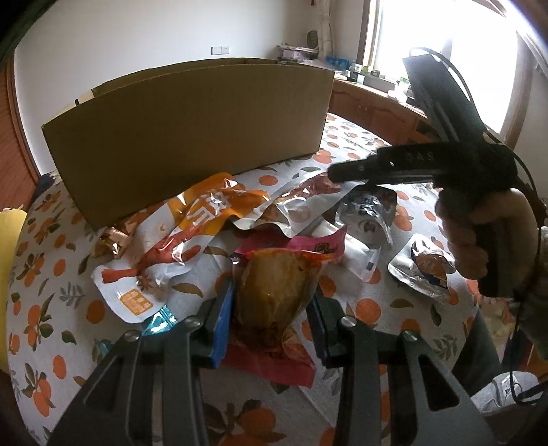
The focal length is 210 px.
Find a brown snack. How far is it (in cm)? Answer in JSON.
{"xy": [278, 278], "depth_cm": 10.1}
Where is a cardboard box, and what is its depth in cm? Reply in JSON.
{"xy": [153, 132], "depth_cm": 14.0}
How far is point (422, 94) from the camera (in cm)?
12.2
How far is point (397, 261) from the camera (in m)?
0.165
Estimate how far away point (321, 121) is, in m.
0.242
